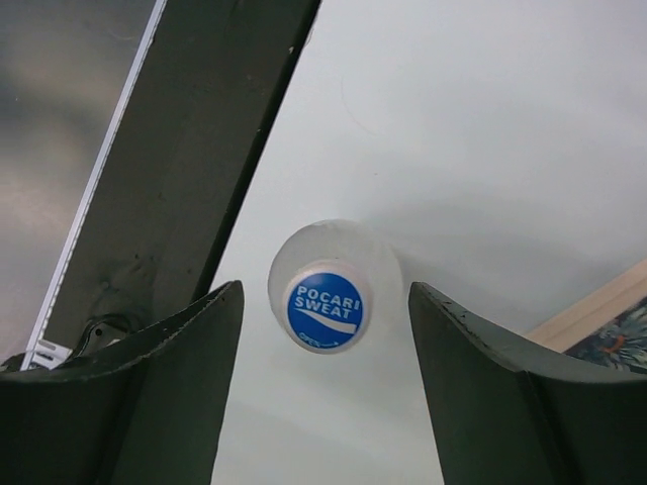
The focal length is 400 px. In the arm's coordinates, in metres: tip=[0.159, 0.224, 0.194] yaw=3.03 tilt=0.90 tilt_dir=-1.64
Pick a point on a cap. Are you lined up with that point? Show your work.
Cap: at (325, 310)
Going straight down, the gripper lands at: (324, 289)
Gap right in the image ≈ 0.001 m
Gap up in the image ≈ -0.004 m
Image right, in the arm's axes = (cos(yaw), sin(yaw)) = (cos(3.03), sin(3.03)) = (-0.994, 0.111)
Image up, in the arm's axes = (-sin(yaw), cos(yaw)) = (-0.111, -0.994)
Move = gap right × image right + gap up × image up = 0.001 × (-0.994, 0.111) + (-0.004) × (-0.111, -0.994) = (-0.001, 0.004) m
Goal = tip + move = (0.159, 0.224) + (-0.001, 0.004) = (0.158, 0.228) m
Length of the move = √((-0.001)² + 0.004²) = 0.004 m
Lined up (within 0.02 m)? 0.004 < 0.02, so yes
